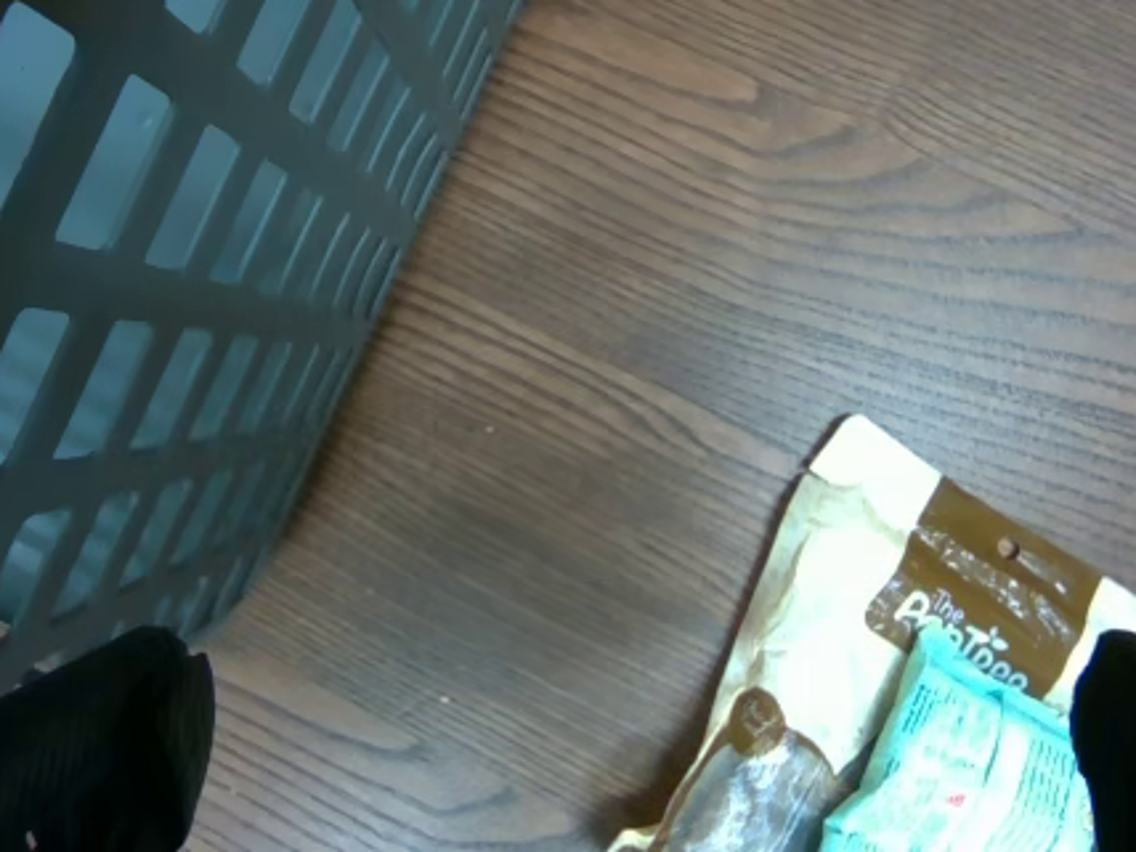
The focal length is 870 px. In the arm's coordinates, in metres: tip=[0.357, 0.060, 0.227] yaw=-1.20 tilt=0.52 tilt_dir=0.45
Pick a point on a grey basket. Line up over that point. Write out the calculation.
Grey basket: pixel (80, 412)
Going straight down, the gripper lands at: (637, 501)
Gap right in the image ≈ -0.100 m
Gap up in the image ≈ 0.030 m
Image right, in the arm's axes = (cos(yaw), sin(yaw)) = (cos(-1.20), sin(-1.20)) = (0.362, -0.932)
Image up, in the arm's axes = (-sin(yaw), cos(yaw)) = (0.932, 0.362)
Move = gap right · image right + gap up · image up = -0.100 · (0.362, -0.932) + 0.030 · (0.932, 0.362) = (-0.008, 0.104) m
Goal = tip + move = (0.357, 0.060) + (-0.008, 0.104) = (0.349, 0.164) m
Distance to move = √((-0.008)² + 0.104²) = 0.104 m
Lined up before the move (within 0.02 m)? 0.104 ≥ 0.02, so no
